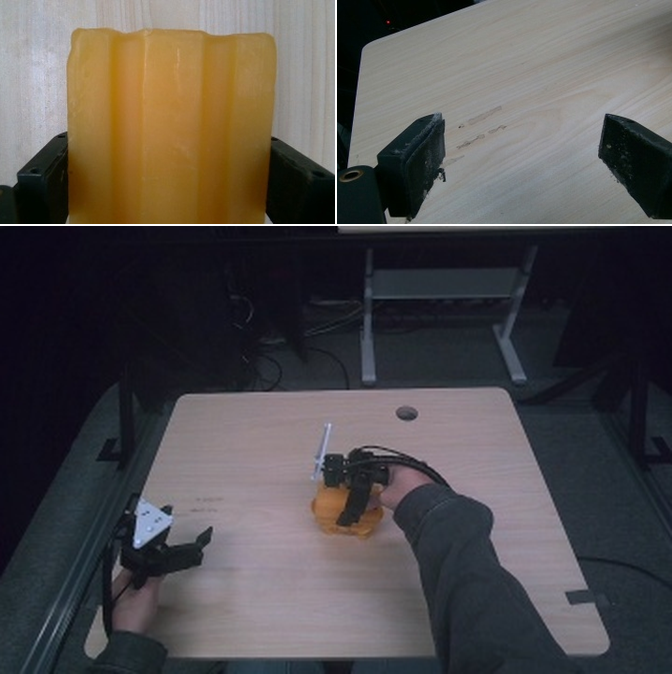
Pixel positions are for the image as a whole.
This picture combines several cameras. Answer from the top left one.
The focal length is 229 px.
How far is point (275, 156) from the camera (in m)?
0.077
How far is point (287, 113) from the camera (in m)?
0.169
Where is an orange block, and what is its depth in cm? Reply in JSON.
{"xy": [170, 137], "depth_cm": 7.3}
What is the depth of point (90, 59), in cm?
7.3
